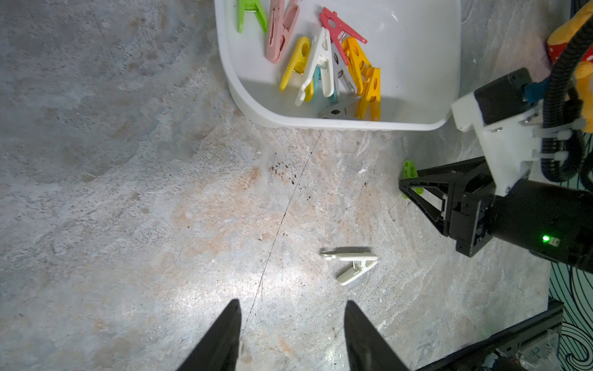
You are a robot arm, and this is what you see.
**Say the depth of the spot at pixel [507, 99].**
16.8 centimetres

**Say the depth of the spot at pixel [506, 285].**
40.1 centimetres

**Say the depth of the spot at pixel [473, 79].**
33.2 centimetres

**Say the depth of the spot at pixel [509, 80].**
16.4 centimetres

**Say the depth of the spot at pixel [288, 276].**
23.4 centimetres

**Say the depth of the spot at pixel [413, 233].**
30.0 centimetres

